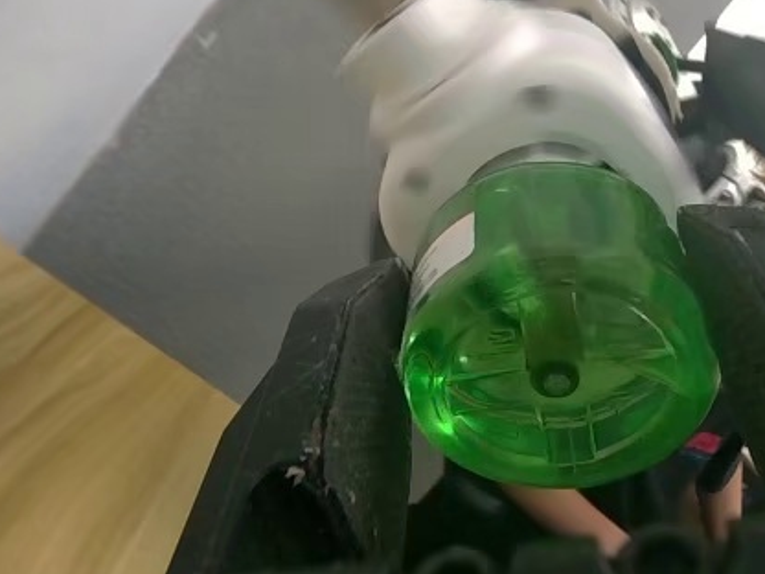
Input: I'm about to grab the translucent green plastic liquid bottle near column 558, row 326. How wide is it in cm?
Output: Around 4.0cm.
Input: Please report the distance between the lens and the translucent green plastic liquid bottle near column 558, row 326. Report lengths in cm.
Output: Around 9.6cm.
